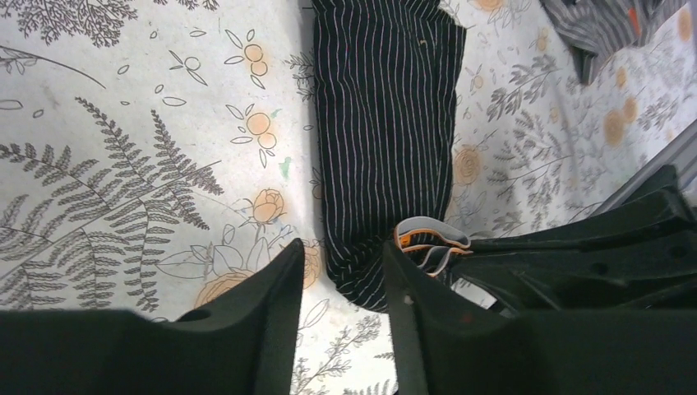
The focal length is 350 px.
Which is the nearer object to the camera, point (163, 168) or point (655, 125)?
point (163, 168)

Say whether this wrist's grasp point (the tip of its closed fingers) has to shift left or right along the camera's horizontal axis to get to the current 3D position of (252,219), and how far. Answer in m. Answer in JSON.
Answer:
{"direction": "left", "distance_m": 0.050}

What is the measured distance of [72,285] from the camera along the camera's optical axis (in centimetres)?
15.1

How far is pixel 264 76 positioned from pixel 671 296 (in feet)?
0.771

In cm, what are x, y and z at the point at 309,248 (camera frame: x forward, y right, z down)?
(20.5, -2.4, 2.7)

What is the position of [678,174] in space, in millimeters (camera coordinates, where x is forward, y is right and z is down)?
(438, 412, -34)

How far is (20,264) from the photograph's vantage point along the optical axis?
0.467ft

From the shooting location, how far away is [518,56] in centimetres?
28.8

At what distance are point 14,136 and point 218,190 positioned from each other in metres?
0.080

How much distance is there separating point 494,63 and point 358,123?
139mm

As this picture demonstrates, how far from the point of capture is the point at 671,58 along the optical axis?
0.427 metres

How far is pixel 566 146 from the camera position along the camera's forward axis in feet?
1.074

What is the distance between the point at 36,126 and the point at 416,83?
199mm

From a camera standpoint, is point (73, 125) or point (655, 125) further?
point (655, 125)

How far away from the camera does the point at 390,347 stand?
0.776 ft

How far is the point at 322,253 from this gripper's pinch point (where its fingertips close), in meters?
0.063

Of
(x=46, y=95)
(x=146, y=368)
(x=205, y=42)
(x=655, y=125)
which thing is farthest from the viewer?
(x=655, y=125)

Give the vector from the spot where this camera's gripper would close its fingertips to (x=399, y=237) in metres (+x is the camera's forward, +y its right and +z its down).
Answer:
(0.055, 0.030, 0.002)

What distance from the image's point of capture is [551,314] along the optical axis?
0.035m

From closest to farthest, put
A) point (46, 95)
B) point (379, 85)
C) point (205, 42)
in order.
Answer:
point (46, 95)
point (205, 42)
point (379, 85)

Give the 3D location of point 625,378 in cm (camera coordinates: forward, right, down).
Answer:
(3.0, 2.4, 1.5)

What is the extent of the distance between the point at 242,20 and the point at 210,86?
3.9cm

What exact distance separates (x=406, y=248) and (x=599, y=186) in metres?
0.274

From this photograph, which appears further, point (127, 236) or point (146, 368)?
point (127, 236)

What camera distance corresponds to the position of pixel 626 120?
15.04 inches

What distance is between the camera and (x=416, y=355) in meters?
0.083

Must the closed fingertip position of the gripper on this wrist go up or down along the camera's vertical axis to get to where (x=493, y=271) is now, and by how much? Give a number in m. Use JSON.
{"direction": "down", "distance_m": 0.025}
